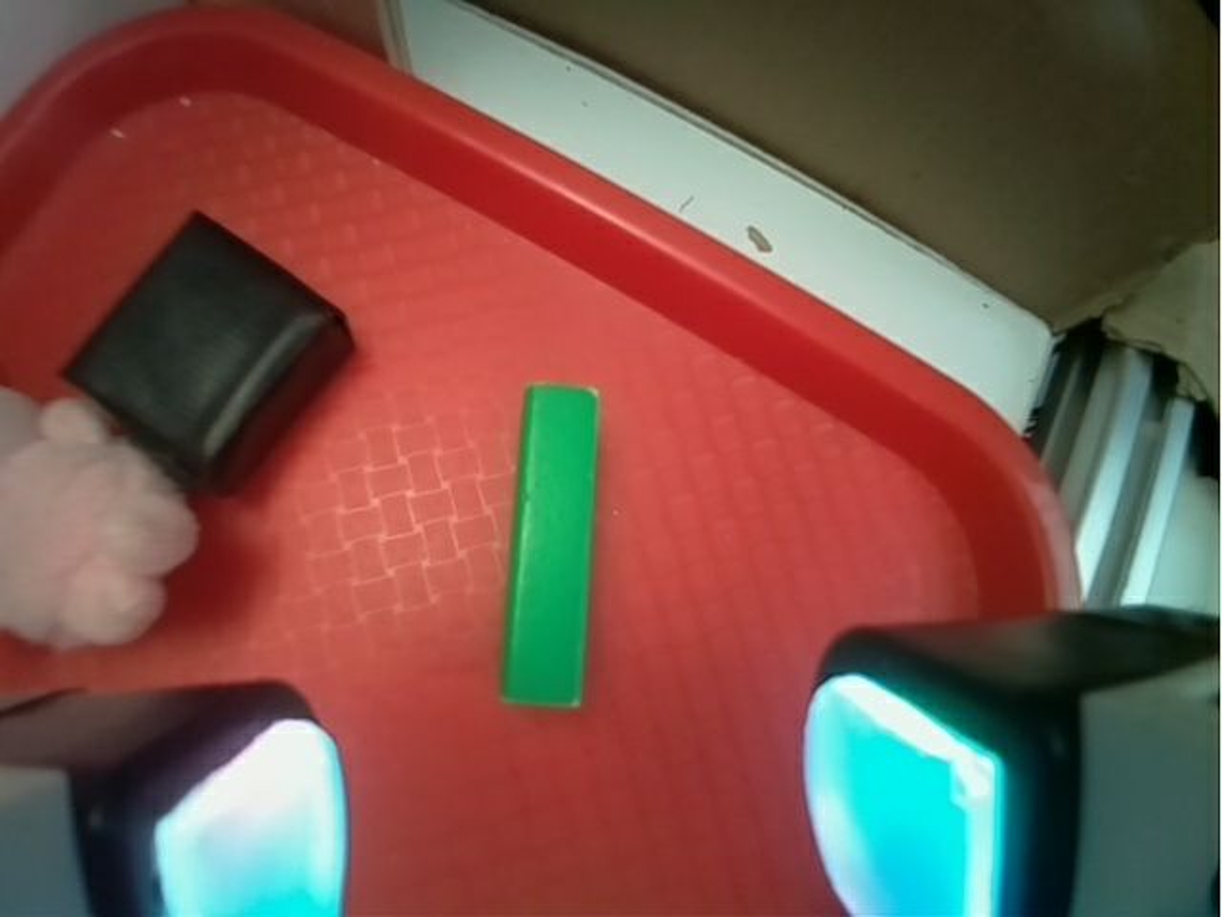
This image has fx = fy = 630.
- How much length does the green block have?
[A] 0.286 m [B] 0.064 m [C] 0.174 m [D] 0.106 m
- [B] 0.064 m
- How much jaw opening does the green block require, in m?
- 0.016 m
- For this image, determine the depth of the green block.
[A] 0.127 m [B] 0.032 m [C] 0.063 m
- [A] 0.127 m
